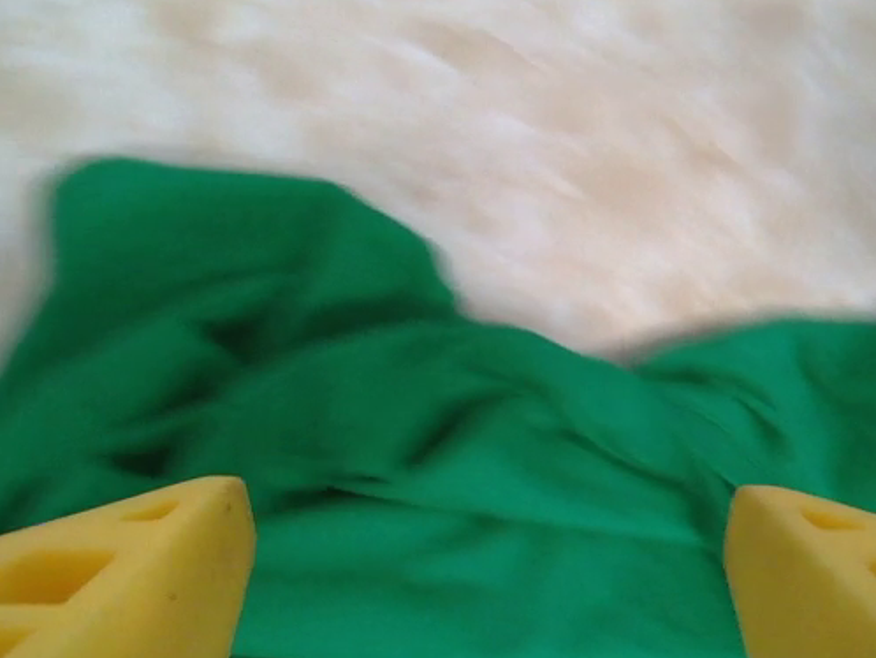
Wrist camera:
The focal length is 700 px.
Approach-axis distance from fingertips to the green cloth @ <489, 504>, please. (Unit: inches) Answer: ~3.6 in
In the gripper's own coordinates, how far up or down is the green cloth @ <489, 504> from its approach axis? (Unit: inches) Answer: down: 3.5 in
